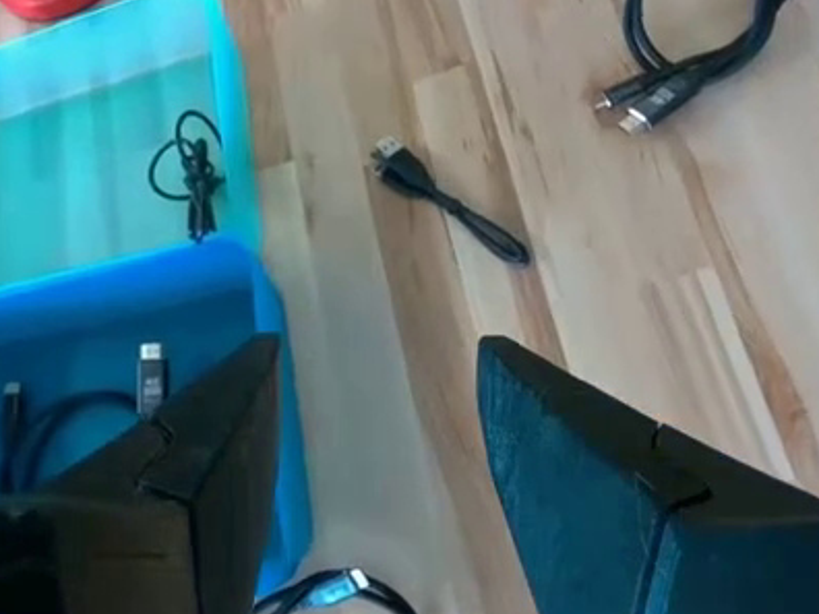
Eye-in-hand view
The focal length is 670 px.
Prompt: After going 16 cm forward, am I still short of the blue bin near <52, 335>? Write 1 for yes and 0 for no.
Response: 1

Prompt: The blue bin near <52, 335>: left or right of the hand?
Response: left

